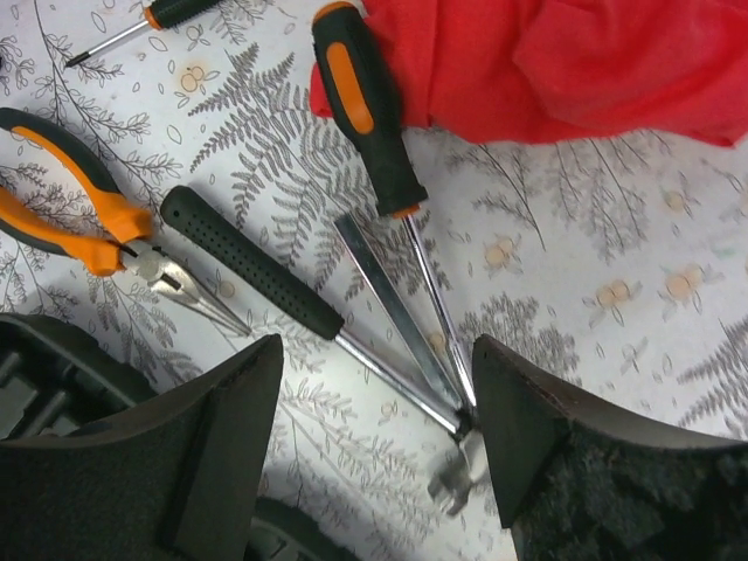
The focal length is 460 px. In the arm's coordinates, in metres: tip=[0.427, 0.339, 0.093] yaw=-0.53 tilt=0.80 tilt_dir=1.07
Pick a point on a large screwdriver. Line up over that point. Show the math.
Large screwdriver: pixel (362, 92)
Where the gripper would land: (382, 310)
Gap right in the image: about -0.008 m
Gap up in the image: about 0.097 m
Image right, in the arm's axes = (cos(yaw), sin(yaw)) = (cos(-0.53), sin(-0.53)) = (0.863, -0.506)
Image up, in the arm's axes = (-sin(yaw), cos(yaw)) = (0.506, 0.863)
Move = gap right * image right + gap up * image up = -0.008 * (0.863, -0.506) + 0.097 * (0.506, 0.863) = (0.042, 0.088) m
New position = tip + move = (0.427, 0.339) + (0.042, 0.088) = (0.469, 0.427) m
Length of the move = sqrt(0.042^2 + 0.088^2) = 0.098 m
Lined up before moving (within 0.02 m)? 0.098 >= 0.02, so no
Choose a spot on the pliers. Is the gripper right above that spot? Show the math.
Pliers: pixel (129, 222)
Where the gripper would land: (382, 310)
Gap right in the image: about -0.122 m
Gap up in the image: about 0.043 m
Image right, in the arm's axes = (cos(yaw), sin(yaw)) = (cos(-0.53), sin(-0.53)) = (0.863, -0.506)
Image up, in the arm's axes = (-sin(yaw), cos(yaw)) = (0.506, 0.863)
Move = gap right * image right + gap up * image up = -0.122 * (0.863, -0.506) + 0.043 * (0.506, 0.863) = (-0.084, 0.099) m
New position = tip + move = (0.427, 0.339) + (-0.084, 0.099) = (0.343, 0.438) m
Length of the move = sqrt((-0.084)^2 + 0.099^2) = 0.130 m
Lined up (within 0.02 m)? 0.130 >= 0.02, so no
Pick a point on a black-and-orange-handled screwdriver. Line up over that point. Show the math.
Black-and-orange-handled screwdriver: pixel (154, 20)
Where the gripper would land: (382, 310)
Gap right in the image: about -0.109 m
Gap up in the image: about 0.140 m
Image right, in the arm's axes = (cos(yaw), sin(yaw)) = (cos(-0.53), sin(-0.53)) = (0.863, -0.506)
Image up, in the arm's axes = (-sin(yaw), cos(yaw)) = (0.506, 0.863)
Move = gap right * image right + gap up * image up = -0.109 * (0.863, -0.506) + 0.140 * (0.506, 0.863) = (-0.023, 0.176) m
New position = tip + move = (0.427, 0.339) + (-0.023, 0.176) = (0.404, 0.515) m
Length of the move = sqrt((-0.023)^2 + 0.176^2) = 0.177 m
Lined up before moving (within 0.02 m)? 0.177 >= 0.02, so no
